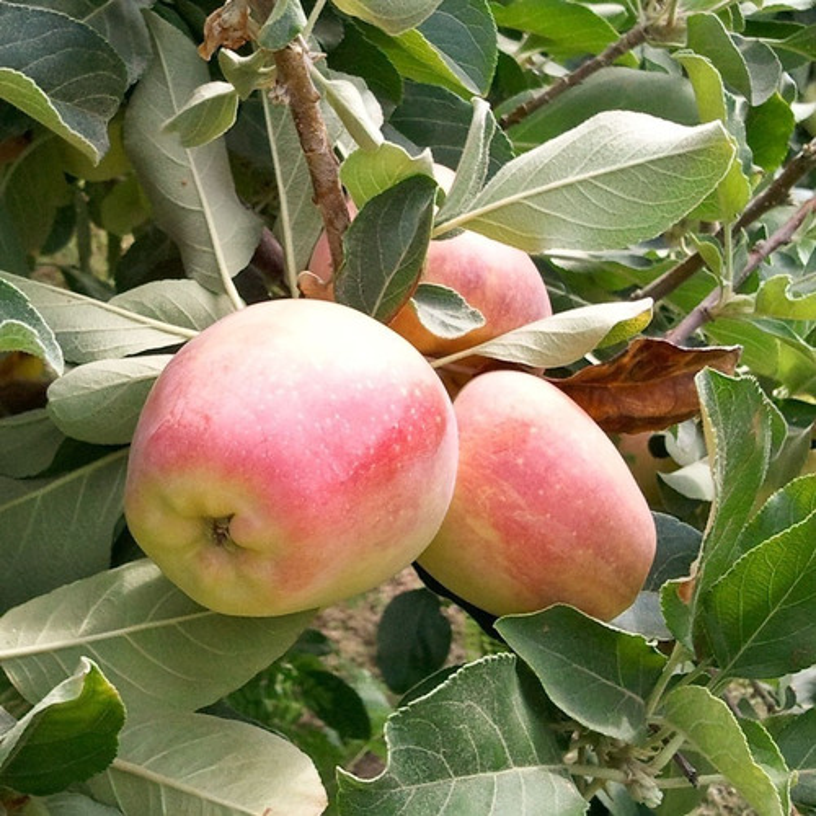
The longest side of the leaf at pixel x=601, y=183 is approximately 3.0 inches.
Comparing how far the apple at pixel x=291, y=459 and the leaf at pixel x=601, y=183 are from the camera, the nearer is the apple.
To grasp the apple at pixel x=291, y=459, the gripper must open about 3.0 inches.
